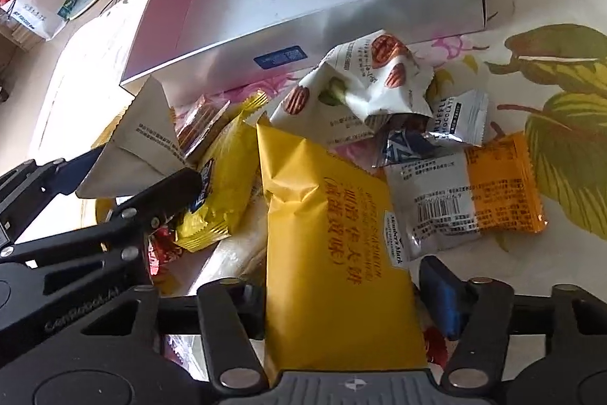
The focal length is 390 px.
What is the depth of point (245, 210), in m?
0.194
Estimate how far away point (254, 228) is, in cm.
18.6
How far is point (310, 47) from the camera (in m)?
0.224
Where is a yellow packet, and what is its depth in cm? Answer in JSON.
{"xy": [342, 310], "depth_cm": 10.5}
